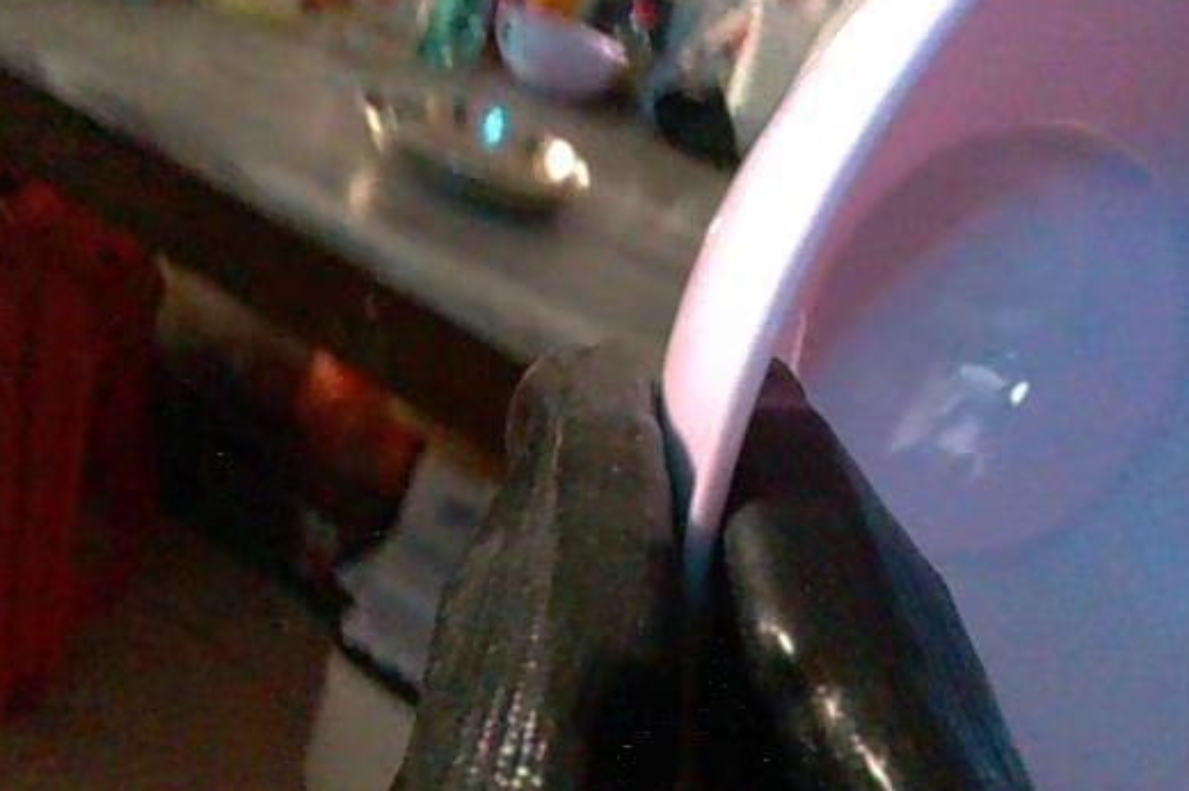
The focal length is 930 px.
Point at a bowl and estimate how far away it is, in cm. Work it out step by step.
Pixel: (565, 58)
Edges: (496, 36), (618, 76)
Size in pixels = sqrt((618 - 496)^2 + (76 - 36)^2) = 128 px
Real size: about 12.8 cm
Depth = focal length * real size / size in pixels = 930 * 12.8 / 128 = 93.0 cm
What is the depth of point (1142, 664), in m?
0.14
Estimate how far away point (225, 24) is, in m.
0.70
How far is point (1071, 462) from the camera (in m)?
0.14
